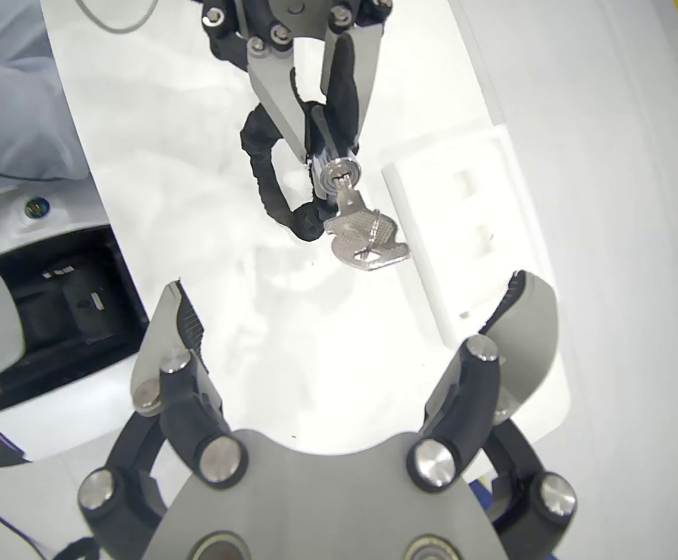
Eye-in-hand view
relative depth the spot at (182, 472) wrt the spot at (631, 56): -30 centimeters
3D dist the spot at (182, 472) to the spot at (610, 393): 190 centimeters
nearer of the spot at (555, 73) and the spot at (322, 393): the spot at (322, 393)
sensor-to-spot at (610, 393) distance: 132 centimeters
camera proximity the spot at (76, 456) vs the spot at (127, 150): the spot at (127, 150)
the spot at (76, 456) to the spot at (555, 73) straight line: 242 centimeters
